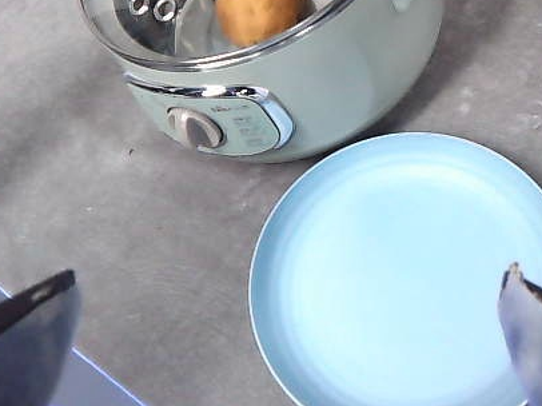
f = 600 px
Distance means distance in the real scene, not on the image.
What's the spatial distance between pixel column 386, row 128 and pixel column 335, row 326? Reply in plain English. About 6.1 in apart.
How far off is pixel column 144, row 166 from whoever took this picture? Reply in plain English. Roughly 20.5 in from the viewpoint.
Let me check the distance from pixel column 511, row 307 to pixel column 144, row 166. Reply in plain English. I get 16.9 in.
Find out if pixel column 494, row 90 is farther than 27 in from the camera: no
